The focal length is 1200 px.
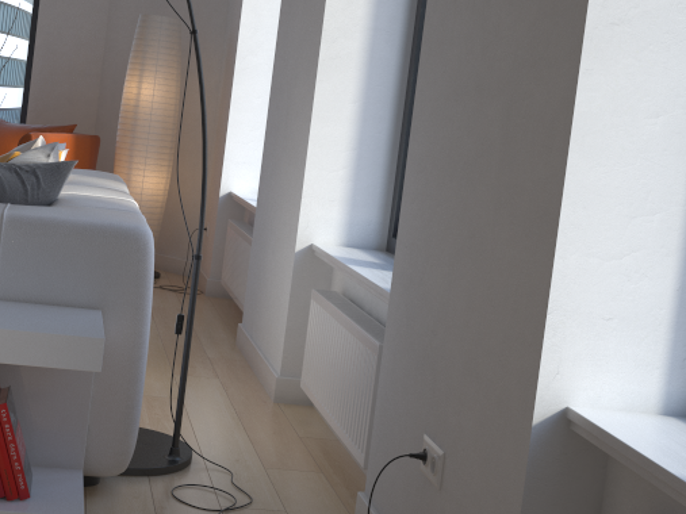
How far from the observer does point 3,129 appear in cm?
697

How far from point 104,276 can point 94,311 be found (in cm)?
10

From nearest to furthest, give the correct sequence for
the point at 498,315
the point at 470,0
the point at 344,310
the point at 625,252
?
the point at 625,252, the point at 498,315, the point at 470,0, the point at 344,310

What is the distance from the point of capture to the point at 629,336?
223 cm

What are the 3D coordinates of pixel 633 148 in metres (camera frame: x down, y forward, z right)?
(-0.20, 2.18, 0.51)

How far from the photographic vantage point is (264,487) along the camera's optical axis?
11.4 feet

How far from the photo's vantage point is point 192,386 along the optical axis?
179 inches

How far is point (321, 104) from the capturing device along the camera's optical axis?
4378 mm

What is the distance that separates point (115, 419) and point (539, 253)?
4.49ft

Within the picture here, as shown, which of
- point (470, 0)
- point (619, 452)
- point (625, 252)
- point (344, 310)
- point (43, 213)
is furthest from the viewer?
point (344, 310)

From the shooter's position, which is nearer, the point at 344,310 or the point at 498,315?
the point at 498,315

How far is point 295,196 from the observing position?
4.53 m

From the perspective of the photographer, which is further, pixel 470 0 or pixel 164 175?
pixel 164 175

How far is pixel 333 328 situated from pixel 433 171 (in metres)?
1.12

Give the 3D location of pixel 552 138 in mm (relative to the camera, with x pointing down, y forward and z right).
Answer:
(-218, 2230, 381)

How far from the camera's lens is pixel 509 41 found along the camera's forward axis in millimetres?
2487

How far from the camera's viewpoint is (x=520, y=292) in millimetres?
2318

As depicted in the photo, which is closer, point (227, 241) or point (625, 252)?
point (625, 252)

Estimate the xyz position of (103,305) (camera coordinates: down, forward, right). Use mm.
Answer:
(126, 3088, -621)

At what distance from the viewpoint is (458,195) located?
8.91 ft

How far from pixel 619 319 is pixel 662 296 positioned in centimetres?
9

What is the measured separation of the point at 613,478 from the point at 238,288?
383cm

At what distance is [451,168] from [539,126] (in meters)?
0.50
